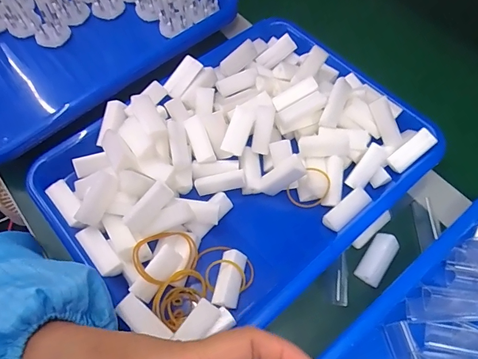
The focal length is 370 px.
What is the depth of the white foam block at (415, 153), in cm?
35.5
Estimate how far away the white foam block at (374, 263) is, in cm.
32.1
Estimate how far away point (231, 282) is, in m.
0.299
